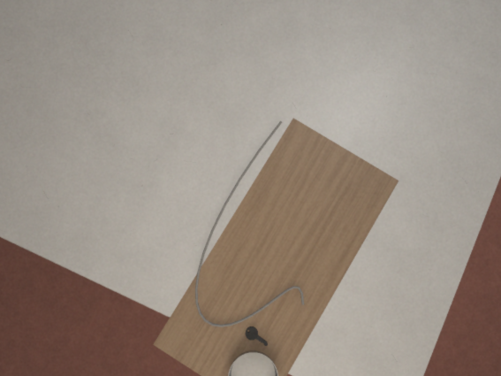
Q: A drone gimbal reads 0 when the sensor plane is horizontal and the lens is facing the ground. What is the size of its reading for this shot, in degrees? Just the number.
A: 8
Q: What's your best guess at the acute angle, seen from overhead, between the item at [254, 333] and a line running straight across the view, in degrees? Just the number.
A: 45
